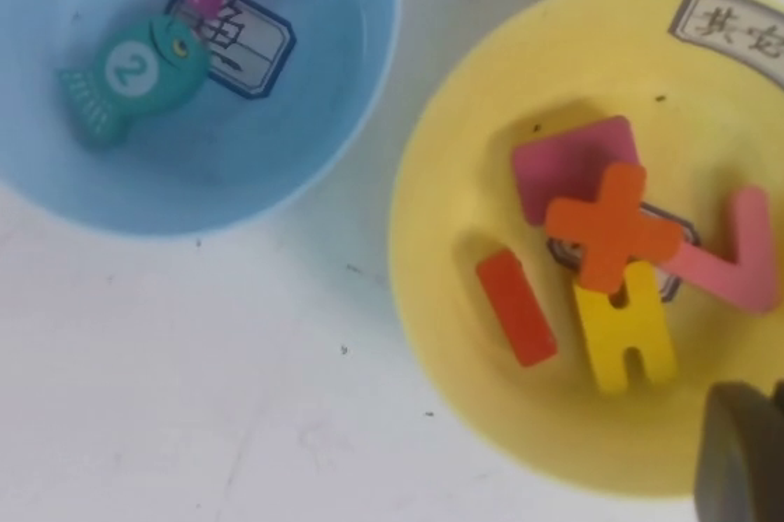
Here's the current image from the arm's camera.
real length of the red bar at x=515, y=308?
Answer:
Approximately 3.3 cm
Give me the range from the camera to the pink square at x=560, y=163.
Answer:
Approximately 23.1 cm
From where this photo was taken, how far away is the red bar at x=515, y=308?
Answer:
Approximately 24.0 cm
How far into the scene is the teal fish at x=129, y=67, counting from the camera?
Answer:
Approximately 24.2 cm
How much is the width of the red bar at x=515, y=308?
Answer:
Approximately 1.2 cm
